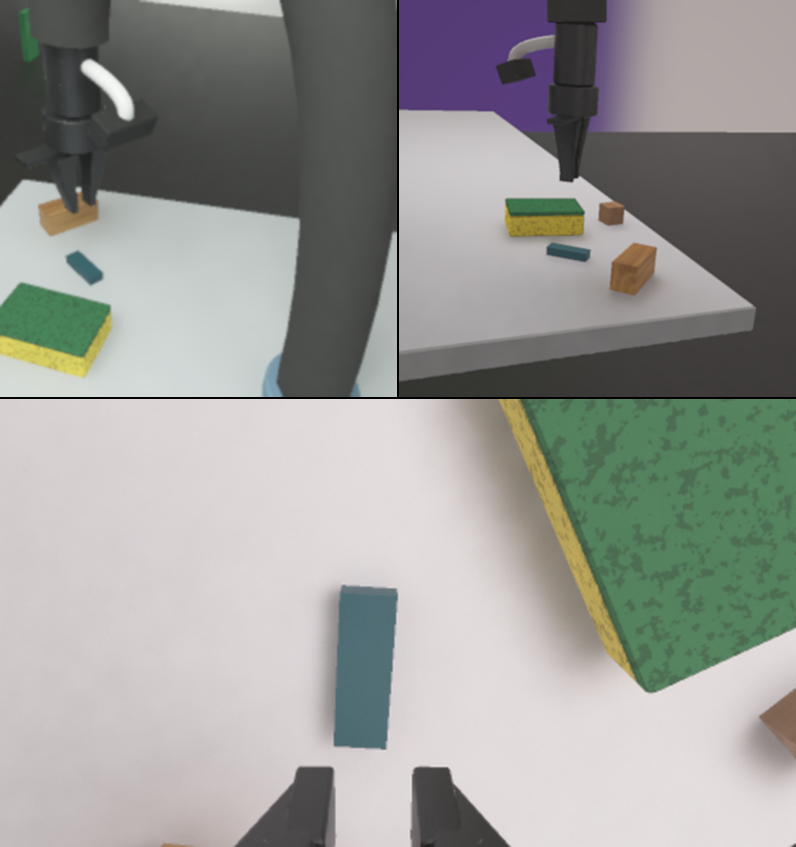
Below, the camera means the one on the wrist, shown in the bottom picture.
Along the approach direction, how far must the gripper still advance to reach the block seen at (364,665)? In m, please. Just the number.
0.087
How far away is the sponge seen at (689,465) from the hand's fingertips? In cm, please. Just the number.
11.7
